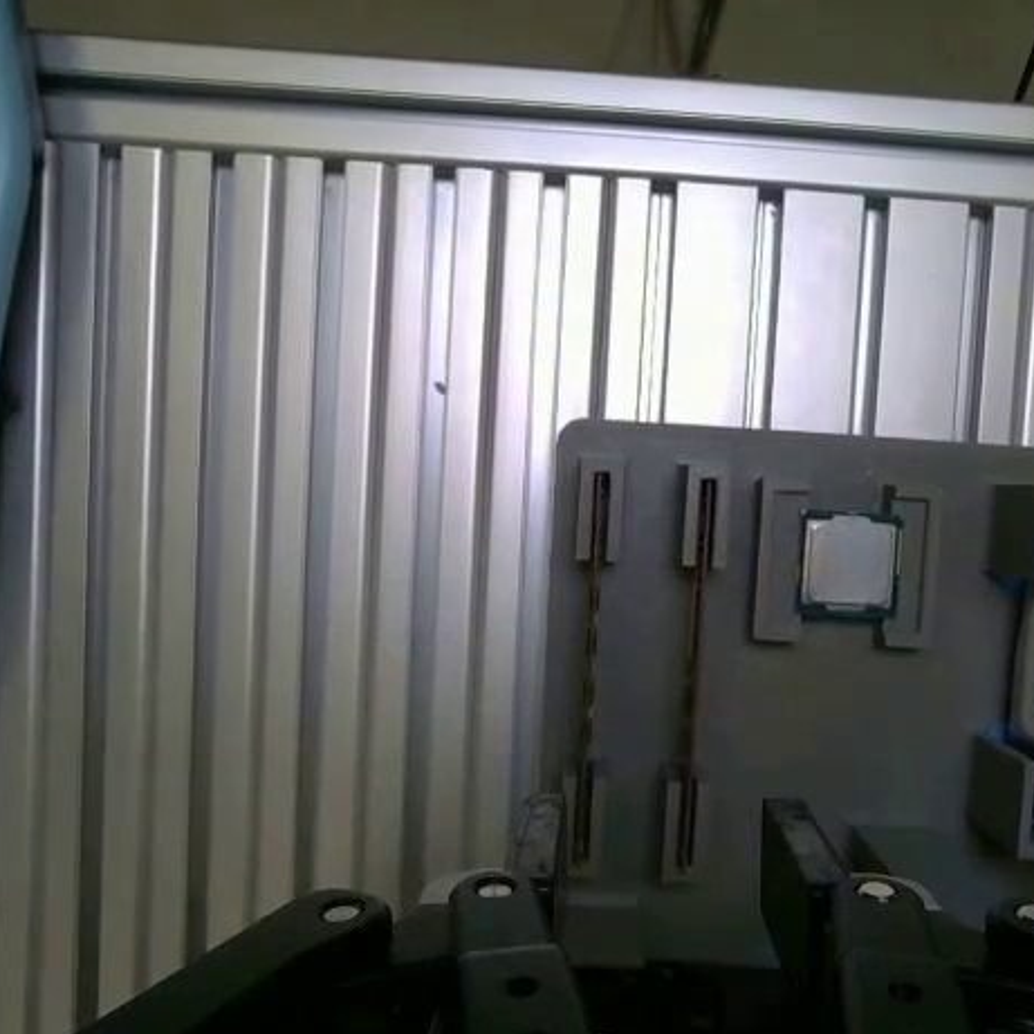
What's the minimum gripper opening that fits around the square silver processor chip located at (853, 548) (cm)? 3.4
